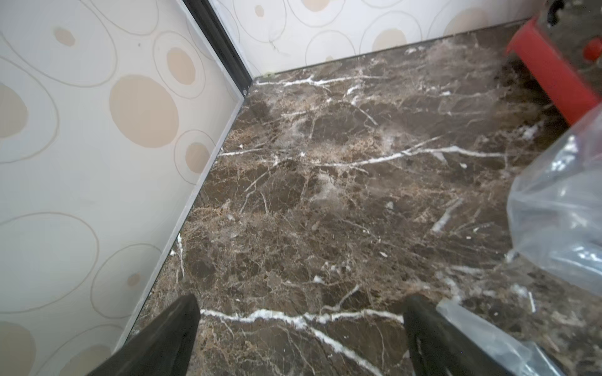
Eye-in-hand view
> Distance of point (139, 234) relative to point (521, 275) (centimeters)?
46.4 centimeters.
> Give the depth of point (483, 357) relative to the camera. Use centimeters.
6.2 centimeters.
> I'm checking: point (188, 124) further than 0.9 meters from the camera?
No.
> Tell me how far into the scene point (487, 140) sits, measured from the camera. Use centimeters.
22.2 centimeters.
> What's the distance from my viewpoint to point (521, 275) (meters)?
0.163 meters.
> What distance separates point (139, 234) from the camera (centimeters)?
33.9 centimeters.
